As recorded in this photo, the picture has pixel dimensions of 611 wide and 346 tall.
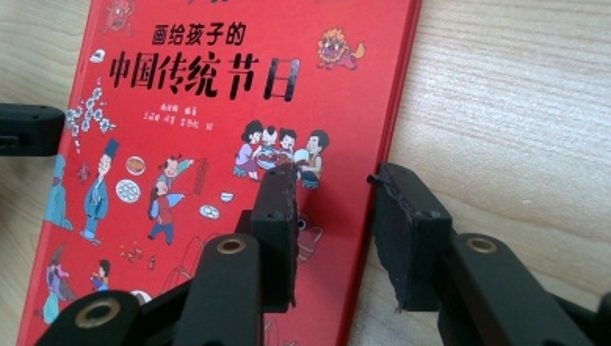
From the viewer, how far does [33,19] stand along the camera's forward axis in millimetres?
235

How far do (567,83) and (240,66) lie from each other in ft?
0.351

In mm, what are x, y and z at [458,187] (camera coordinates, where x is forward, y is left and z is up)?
(101, -46, -4)

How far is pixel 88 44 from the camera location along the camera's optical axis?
18.2 centimetres

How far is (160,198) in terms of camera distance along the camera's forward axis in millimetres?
144

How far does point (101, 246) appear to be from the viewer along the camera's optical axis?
160 millimetres

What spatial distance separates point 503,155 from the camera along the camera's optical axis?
0.316 ft

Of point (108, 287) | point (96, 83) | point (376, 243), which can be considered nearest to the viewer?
point (376, 243)

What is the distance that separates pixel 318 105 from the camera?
0.335 ft

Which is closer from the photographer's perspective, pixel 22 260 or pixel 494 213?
pixel 494 213

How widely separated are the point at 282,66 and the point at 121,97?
0.312 feet

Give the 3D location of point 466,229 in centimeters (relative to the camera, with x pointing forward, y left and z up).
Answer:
(9.9, -4.7, -1.7)

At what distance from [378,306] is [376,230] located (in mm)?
33

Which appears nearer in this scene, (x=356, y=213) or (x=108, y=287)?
(x=356, y=213)

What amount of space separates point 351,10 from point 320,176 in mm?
51

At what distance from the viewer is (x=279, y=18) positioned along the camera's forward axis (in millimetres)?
116

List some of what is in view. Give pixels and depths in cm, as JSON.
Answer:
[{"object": "red cover", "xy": [180, 100], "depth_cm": 14.6}]

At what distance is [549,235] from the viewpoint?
9.0 cm
